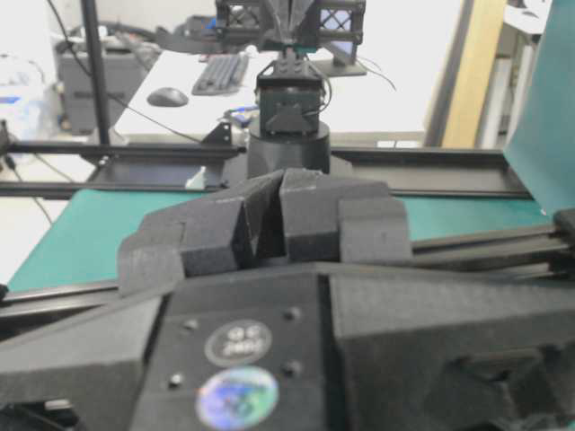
> Is it the point at (50,74) or the white desk near (180,99) that's closer to the camera?
white desk near (180,99)
> Is it the point at (346,135) or the point at (381,97) that's closer to the camera?
point at (346,135)
> Is it the point at (134,73) or the point at (178,122) that's closer to the camera?
point at (178,122)
> What distance is the point at (54,92) from the camera at (feet)? Leave out the unit.
8.3
